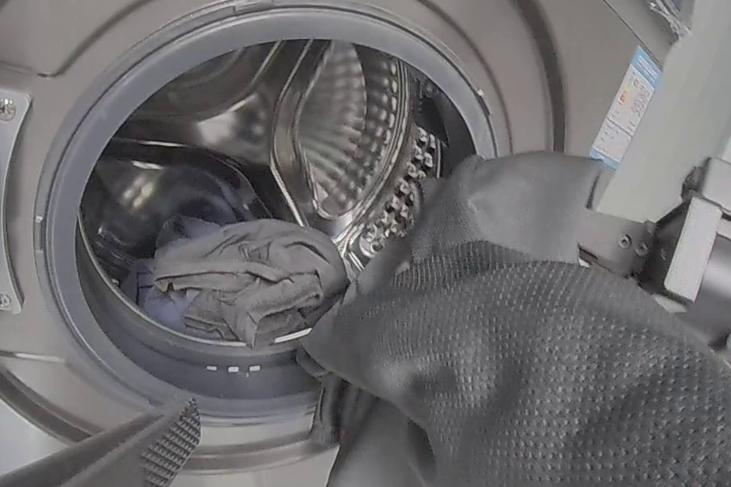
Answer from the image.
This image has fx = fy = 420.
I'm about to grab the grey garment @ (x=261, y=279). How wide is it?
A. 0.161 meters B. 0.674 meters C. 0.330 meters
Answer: A. 0.161 meters
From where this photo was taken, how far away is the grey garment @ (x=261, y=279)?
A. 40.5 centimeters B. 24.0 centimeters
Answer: A. 40.5 centimeters
